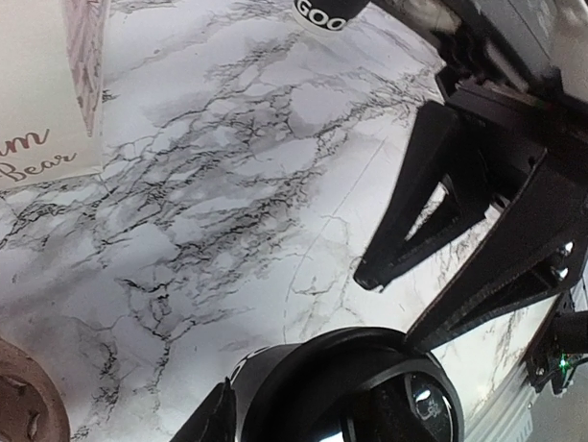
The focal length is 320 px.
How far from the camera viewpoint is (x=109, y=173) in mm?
188

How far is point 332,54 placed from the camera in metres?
0.31

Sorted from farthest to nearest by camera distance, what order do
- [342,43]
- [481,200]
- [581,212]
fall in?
1. [342,43]
2. [481,200]
3. [581,212]

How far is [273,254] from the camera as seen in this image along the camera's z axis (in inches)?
8.59

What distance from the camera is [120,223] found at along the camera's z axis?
183 mm

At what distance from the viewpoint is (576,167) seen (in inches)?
2.61

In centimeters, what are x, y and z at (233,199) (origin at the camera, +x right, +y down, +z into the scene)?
(-4.1, -1.5, 21.8)

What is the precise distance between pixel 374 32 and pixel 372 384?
15.79 inches

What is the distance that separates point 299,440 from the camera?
0.07m

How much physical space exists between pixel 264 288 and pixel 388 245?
4.27 inches

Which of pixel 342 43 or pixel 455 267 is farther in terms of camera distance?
pixel 342 43

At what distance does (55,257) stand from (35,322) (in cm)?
4.2

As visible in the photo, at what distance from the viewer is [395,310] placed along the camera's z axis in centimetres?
24.4

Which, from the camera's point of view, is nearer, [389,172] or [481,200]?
[481,200]

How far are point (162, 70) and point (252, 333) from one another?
0.682ft

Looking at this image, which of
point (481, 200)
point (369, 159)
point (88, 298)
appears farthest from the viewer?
point (369, 159)

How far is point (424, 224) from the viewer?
141mm

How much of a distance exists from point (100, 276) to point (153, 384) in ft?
0.24

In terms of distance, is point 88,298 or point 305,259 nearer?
point 88,298

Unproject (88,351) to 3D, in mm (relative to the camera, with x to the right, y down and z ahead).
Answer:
(-121, 75, 154)

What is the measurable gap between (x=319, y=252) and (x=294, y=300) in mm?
40

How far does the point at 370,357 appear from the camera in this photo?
0.10 metres

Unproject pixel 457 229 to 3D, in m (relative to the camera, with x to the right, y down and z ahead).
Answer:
(0.076, 0.003, 0.139)
